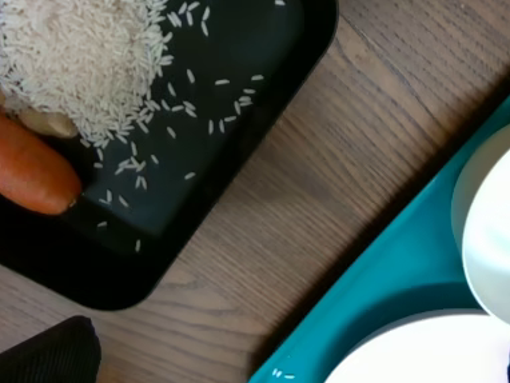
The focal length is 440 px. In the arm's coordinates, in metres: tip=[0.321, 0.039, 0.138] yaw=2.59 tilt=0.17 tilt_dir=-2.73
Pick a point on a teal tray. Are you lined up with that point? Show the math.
Teal tray: pixel (403, 279)
Where the gripper would land: (278, 164)
Error right in the image ≈ 0.075 m
Error up in the image ≈ -0.072 m
Image right, in the arm's axes = (cos(yaw), sin(yaw)) = (cos(2.59), sin(2.59)) = (-0.852, 0.524)
Image up, in the arm's axes = (-sin(yaw), cos(yaw)) = (-0.524, -0.852)
Move = error right × image right + error up × image up = 0.075 × (-0.852, 0.524) + (-0.072) × (-0.524, -0.852) = (-0.026, 0.101) m
Target = tip + move = (0.321, 0.039) + (-0.026, 0.101) = (0.295, 0.140) m
Length of the move = √((-0.026)² + 0.101²) = 0.104 m
Lined up (within 0.02 m)? 0.104 ≥ 0.02, so no
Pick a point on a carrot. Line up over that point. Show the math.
Carrot: pixel (15, 162)
Where the gripper would land: (278, 164)
Error right in the image ≈ -0.121 m
Error up in the image ≈ 0.010 m
Image right, in the arm's axes = (cos(yaw), sin(yaw)) = (cos(2.59), sin(2.59)) = (-0.852, 0.524)
Image up, in the arm's axes = (-sin(yaw), cos(yaw)) = (-0.524, -0.852)
Move = error right × image right + error up × image up = -0.121 × (-0.852, 0.524) + 0.010 × (-0.524, -0.852) = (0.098, -0.072) m
Target = tip + move = (0.321, 0.039) + (0.098, -0.072) = (0.419, -0.033) m
Length of the move = √(0.098² + (-0.072)²) = 0.122 m
Lined up before moving (within 0.02 m)? 0.122 ≥ 0.02, so no
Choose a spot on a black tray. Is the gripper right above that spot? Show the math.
Black tray: pixel (78, 258)
Where the gripper would land: (278, 164)
Error right in the image ≈ -0.106 m
Error up in the image ≈ -0.047 m
Image right, in the arm's axes = (cos(yaw), sin(yaw)) = (cos(2.59), sin(2.59)) = (-0.852, 0.524)
Image up, in the arm's axes = (-sin(yaw), cos(yaw)) = (-0.524, -0.852)
Move = error right × image right + error up × image up = -0.106 × (-0.852, 0.524) + (-0.047) × (-0.524, -0.852) = (0.115, -0.016) m
Target = tip + move = (0.321, 0.039) + (0.115, -0.016) = (0.436, 0.023) m
Length of the move = √(0.115² + (-0.016)²) = 0.116 m
Lined up (within 0.02 m)? 0.116 ≥ 0.02, so no
